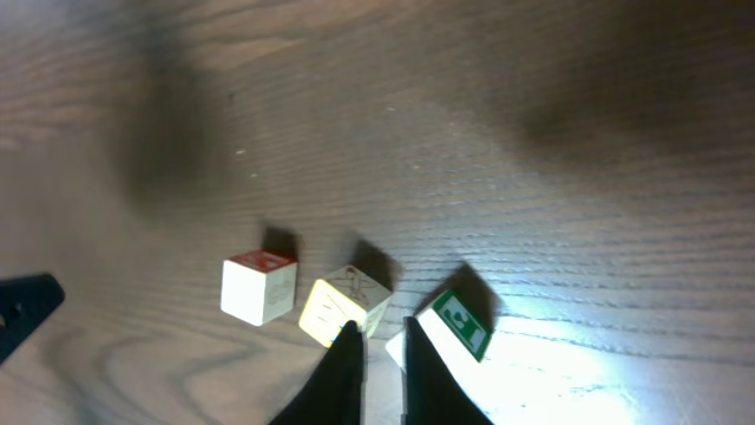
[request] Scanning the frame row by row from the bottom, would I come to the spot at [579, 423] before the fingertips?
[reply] yes
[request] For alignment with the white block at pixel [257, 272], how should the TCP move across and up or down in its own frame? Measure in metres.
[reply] 0.062 metres left, then 0.043 metres down
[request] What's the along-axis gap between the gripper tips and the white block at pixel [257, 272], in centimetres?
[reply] 9.9 centimetres
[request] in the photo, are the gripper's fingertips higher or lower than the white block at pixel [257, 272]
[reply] lower
